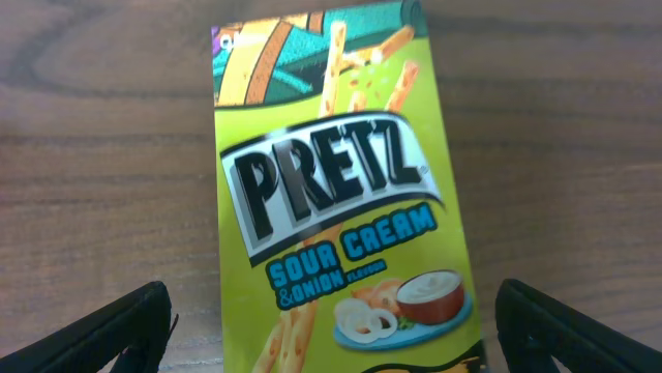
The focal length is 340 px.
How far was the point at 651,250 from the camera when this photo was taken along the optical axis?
0.13 meters

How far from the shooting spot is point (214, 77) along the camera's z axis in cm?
12.0

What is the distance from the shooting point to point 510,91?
14.3 cm

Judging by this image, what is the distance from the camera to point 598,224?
129 mm

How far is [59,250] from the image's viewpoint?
139 mm

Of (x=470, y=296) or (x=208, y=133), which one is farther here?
(x=208, y=133)

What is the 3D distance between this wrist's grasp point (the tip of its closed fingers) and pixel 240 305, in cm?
2.6

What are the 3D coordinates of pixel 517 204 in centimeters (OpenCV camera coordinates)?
(7.5, 0.8, 13.2)

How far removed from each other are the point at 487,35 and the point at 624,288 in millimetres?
115

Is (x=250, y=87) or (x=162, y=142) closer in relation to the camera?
(x=250, y=87)

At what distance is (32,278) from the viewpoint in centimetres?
13.7

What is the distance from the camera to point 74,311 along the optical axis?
0.13m

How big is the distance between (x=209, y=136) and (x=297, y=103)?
2.07 inches

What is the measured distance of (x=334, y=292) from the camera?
0.321 feet

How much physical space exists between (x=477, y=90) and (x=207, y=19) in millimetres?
129

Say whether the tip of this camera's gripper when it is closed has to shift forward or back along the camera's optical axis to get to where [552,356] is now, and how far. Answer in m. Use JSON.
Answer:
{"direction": "back", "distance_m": 0.024}

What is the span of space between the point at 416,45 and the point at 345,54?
25 millimetres

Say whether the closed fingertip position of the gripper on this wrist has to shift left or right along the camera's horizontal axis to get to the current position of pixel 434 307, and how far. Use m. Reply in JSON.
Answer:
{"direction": "right", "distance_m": 0.031}

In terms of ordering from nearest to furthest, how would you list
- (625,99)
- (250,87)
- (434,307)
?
(434,307) < (250,87) < (625,99)

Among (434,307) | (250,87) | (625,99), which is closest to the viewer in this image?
(434,307)

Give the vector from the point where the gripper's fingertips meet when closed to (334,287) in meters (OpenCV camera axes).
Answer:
(0.002, -0.005, 0.004)

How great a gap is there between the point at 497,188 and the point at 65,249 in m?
0.18

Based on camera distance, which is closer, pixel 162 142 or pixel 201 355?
pixel 201 355

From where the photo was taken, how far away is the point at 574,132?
0.451ft

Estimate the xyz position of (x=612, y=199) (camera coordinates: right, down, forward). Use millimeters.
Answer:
(112, 6, 131)

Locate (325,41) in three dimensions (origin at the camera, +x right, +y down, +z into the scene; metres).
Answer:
(-0.001, -0.051, 0.120)

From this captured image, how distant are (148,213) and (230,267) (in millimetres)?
60
